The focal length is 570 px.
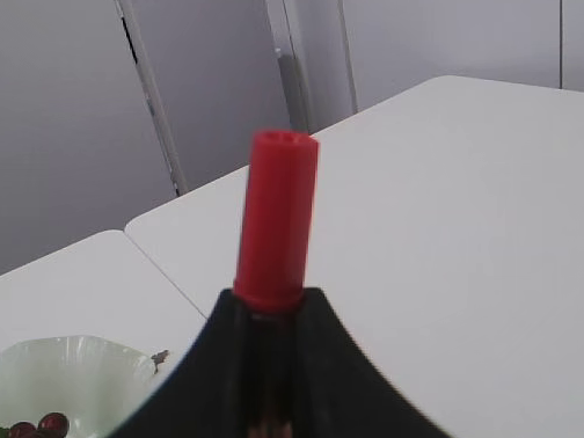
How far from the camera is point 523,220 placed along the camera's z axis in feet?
1.813

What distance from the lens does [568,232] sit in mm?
523

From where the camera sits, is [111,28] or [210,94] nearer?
[111,28]

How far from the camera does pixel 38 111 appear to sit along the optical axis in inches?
41.65

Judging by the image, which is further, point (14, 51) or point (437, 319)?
point (14, 51)

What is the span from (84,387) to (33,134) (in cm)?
78.1

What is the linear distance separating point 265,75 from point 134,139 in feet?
1.229

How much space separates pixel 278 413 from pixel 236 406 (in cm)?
2.9

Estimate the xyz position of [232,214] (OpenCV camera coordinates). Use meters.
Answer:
(-0.073, -0.005, 0.693)

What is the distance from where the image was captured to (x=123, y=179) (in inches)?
45.85

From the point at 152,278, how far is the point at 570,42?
67.8cm

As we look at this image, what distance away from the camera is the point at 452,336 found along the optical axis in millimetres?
440

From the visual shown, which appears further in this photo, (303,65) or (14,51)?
(303,65)

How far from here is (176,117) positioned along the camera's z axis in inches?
46.63

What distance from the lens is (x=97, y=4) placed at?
3.366 feet

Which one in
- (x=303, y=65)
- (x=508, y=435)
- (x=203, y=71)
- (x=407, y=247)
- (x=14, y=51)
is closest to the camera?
(x=508, y=435)

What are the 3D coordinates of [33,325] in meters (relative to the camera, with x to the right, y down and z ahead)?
(-0.259, 0.106, 0.572)

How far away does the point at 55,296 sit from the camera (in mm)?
613

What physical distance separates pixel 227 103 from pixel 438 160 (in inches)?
27.05

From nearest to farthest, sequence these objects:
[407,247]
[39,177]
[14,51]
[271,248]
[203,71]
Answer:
[271,248], [407,247], [14,51], [39,177], [203,71]

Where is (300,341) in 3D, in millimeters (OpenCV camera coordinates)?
(1, 20, 96)

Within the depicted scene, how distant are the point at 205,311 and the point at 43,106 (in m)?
0.718

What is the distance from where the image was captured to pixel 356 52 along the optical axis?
1.176 m
